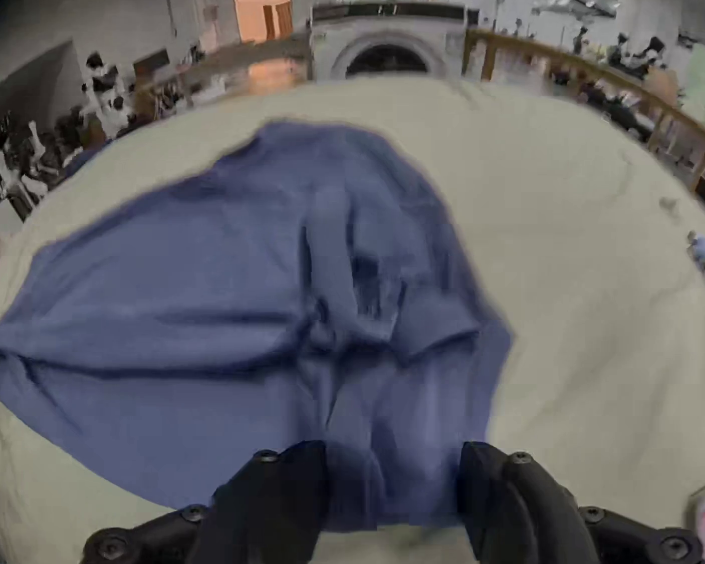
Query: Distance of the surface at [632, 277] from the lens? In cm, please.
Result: It's roughly 15.5 cm from the lens.
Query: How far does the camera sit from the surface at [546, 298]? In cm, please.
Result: Its depth is about 15.1 cm.
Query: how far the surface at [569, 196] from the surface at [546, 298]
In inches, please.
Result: About 6.1 in, straight-line.
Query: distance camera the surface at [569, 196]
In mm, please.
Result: 224 mm.
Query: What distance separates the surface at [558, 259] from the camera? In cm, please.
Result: Approximately 17.1 cm.
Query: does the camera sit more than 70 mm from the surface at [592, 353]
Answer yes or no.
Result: Yes.
